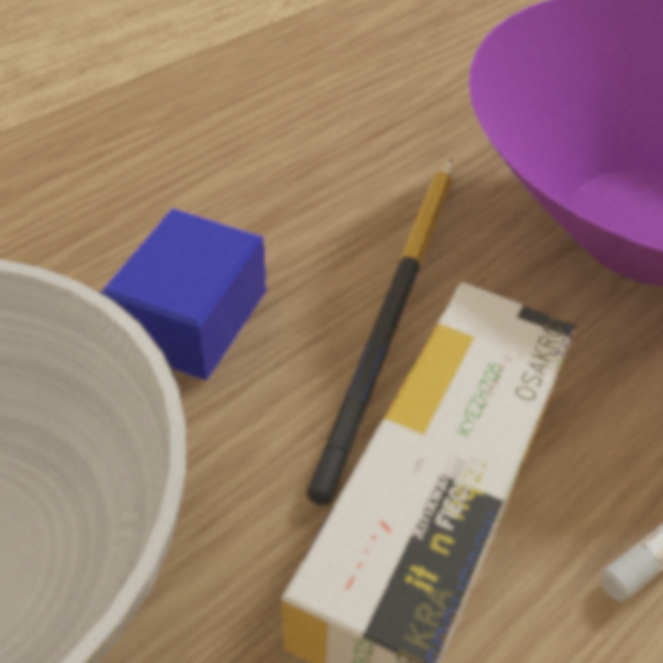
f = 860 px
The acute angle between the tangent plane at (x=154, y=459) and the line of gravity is 25 deg.
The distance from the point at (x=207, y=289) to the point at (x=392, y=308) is 6 centimeters.
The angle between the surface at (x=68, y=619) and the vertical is 53 deg.
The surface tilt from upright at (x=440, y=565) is 90 deg.
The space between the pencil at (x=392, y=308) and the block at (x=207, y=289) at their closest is 4 centimeters.
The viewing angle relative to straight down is 41 deg.
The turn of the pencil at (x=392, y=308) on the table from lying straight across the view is 71 deg.
